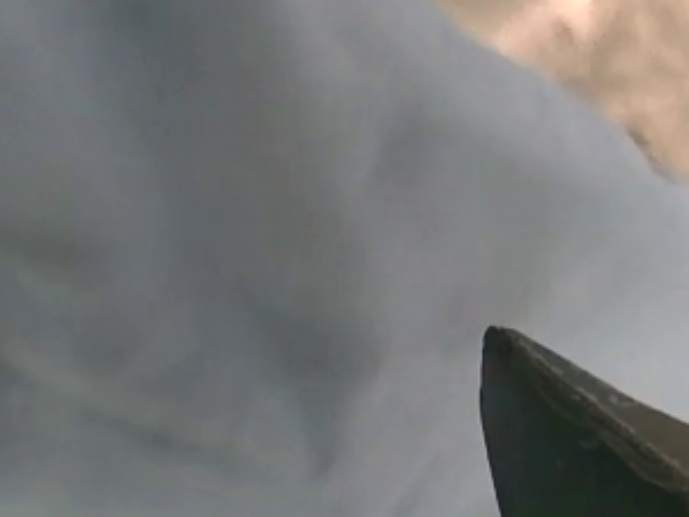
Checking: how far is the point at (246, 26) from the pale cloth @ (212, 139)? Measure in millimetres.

Somewhere around 20 millimetres.

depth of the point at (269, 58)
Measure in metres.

The point at (269, 58) sits about 0.149 metres away.

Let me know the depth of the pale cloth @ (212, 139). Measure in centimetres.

Close to 15.3 centimetres.

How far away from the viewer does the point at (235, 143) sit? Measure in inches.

The camera is 6.1 inches from the point at (235, 143).

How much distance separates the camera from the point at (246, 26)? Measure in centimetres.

The point at (246, 26) sits about 14.6 centimetres away.

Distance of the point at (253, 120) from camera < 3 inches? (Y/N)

N.

